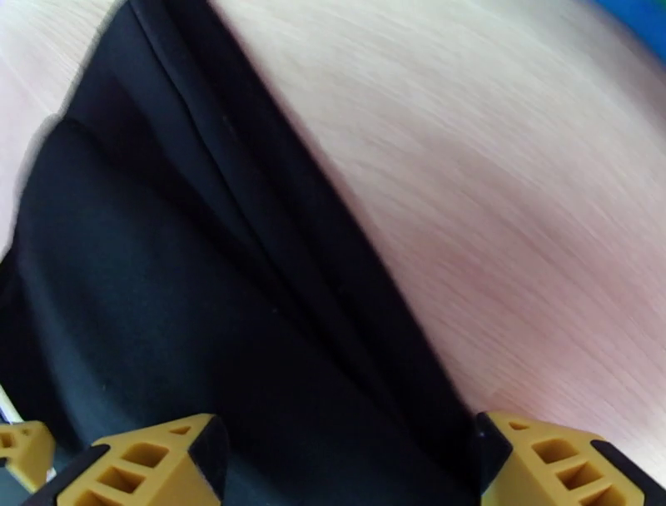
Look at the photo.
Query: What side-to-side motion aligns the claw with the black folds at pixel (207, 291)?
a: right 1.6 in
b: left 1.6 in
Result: b
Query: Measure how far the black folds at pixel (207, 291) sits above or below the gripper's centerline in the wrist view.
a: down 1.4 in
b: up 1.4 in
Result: b
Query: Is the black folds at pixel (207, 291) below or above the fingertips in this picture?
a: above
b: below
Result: a
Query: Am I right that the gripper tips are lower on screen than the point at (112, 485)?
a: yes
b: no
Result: b
